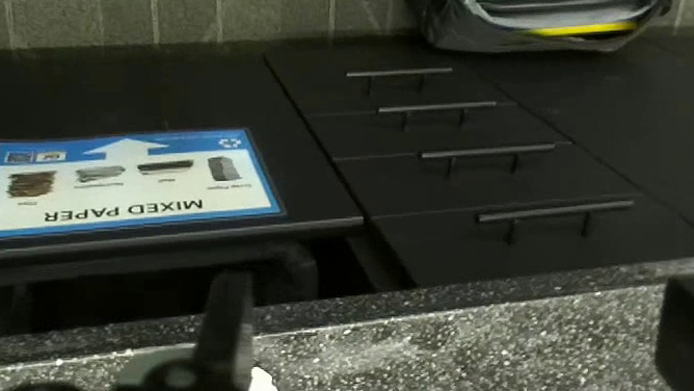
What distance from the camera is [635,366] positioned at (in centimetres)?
65.5

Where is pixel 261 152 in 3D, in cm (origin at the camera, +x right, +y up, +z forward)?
(-9.7, 4.8, 85.2)

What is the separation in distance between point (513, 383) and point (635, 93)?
2.098ft

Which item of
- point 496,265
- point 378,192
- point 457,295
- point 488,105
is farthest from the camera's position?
point 488,105

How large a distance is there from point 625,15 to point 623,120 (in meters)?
0.321

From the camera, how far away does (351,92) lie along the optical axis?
3.447ft

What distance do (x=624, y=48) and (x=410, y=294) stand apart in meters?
0.928

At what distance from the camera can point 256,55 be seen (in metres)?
1.194

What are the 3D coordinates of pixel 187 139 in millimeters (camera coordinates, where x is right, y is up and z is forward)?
(-185, 64, 874)

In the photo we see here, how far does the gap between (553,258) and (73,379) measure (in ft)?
1.322

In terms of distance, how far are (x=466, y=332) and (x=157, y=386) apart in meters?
0.500

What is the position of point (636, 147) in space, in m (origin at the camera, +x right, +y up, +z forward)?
(0.341, 0.057, 0.915)

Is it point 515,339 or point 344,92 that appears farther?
point 344,92

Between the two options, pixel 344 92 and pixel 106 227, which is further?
pixel 344 92

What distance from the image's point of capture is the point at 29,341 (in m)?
0.511

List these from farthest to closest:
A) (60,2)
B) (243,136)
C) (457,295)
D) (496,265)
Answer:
(60,2) > (243,136) > (496,265) > (457,295)

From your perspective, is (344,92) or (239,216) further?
(344,92)

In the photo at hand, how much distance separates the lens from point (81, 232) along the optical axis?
67.5cm

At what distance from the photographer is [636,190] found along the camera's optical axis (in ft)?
2.642

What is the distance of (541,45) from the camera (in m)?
1.219

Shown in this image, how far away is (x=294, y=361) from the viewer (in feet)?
1.828

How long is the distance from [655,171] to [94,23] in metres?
0.871

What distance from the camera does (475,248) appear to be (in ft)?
2.227
